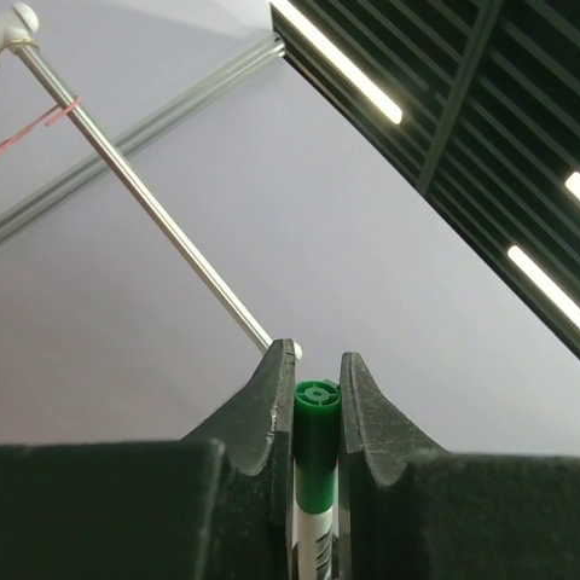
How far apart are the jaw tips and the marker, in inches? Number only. 1.0
